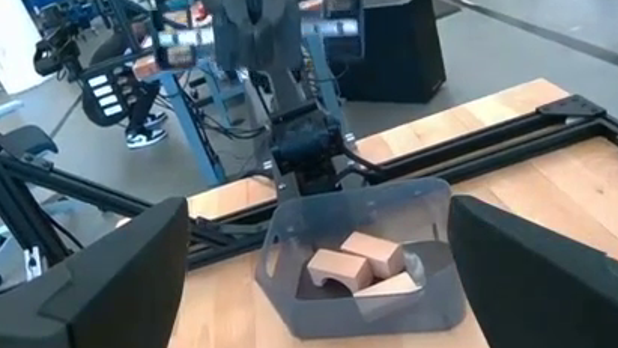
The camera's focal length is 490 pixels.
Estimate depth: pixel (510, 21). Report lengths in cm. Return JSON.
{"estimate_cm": 318.8}
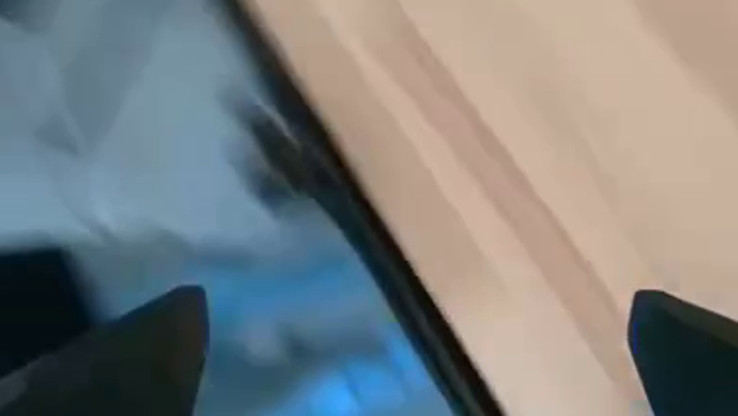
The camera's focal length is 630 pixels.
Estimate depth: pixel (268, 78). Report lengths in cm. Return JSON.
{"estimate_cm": 48.4}
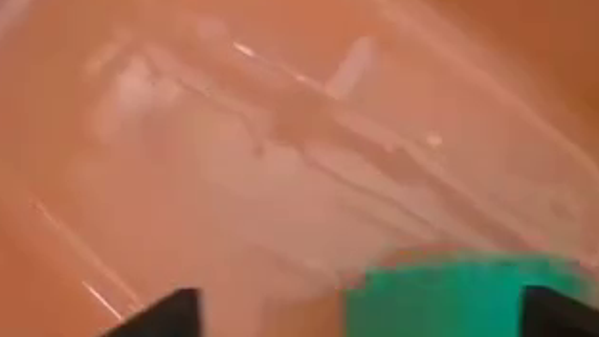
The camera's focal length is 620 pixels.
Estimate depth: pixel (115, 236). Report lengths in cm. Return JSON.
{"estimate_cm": 19.7}
